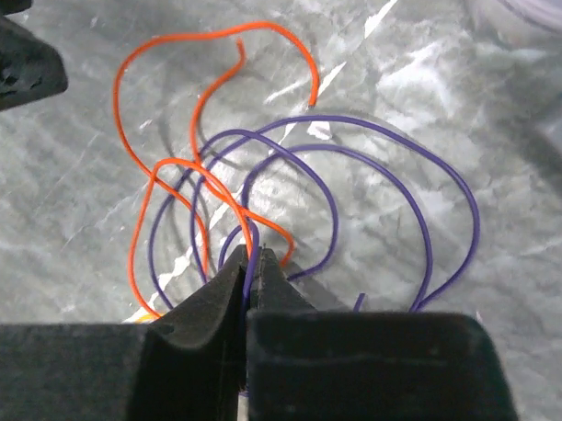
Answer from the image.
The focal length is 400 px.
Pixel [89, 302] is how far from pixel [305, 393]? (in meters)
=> Measured in 3D, the distance from pixel [305, 393] to pixel [89, 302] is 0.199 meters.
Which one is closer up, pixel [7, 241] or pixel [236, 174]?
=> From the camera's viewpoint, the closer of pixel [7, 241] and pixel [236, 174] is pixel [236, 174].
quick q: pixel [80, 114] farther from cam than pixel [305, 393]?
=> yes
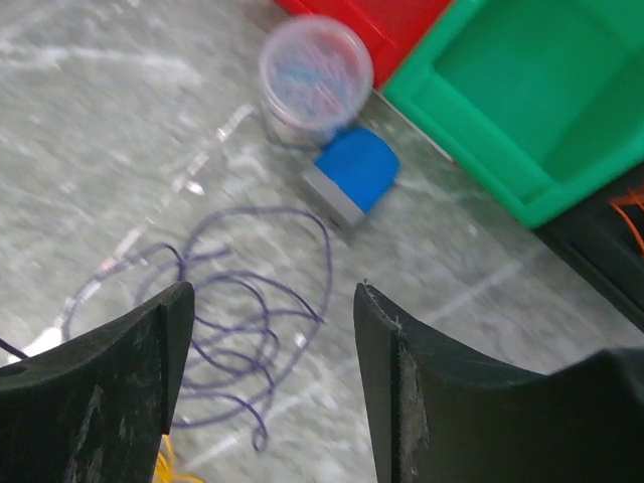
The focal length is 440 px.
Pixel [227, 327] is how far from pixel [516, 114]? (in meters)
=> Measured in 3D, the distance from pixel [516, 114] to pixel [227, 327] is 0.236 meters.
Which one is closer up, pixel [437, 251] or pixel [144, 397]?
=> From the camera's viewpoint, the closer of pixel [437, 251] and pixel [144, 397] is pixel [144, 397].
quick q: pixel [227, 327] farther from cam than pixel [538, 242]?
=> no
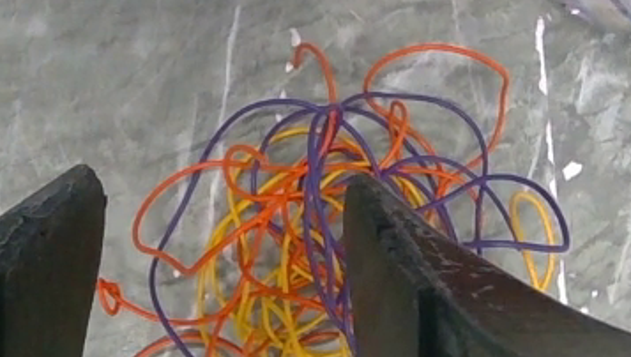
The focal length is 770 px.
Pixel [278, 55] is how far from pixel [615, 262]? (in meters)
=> Measured in 3D, the distance from pixel [615, 262] to pixel [278, 55] is 0.170 meters.
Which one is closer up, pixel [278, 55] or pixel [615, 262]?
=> From the camera's viewpoint, the closer of pixel [278, 55] and pixel [615, 262] is pixel [278, 55].
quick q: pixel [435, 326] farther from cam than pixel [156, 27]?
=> no
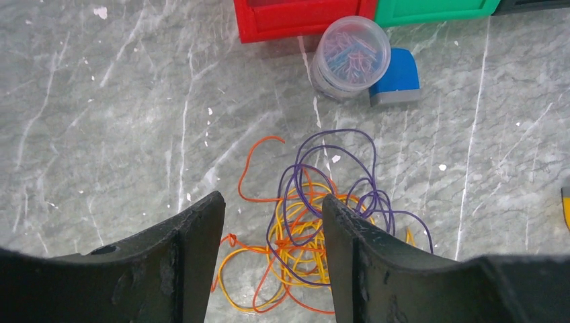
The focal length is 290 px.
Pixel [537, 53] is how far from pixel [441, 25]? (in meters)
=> Measured in 3D, the distance from pixel [441, 25] to pixel [537, 53] is 0.112 meters.
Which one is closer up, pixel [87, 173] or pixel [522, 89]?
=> From the camera's viewpoint, the closer of pixel [87, 173] and pixel [522, 89] is pixel [87, 173].
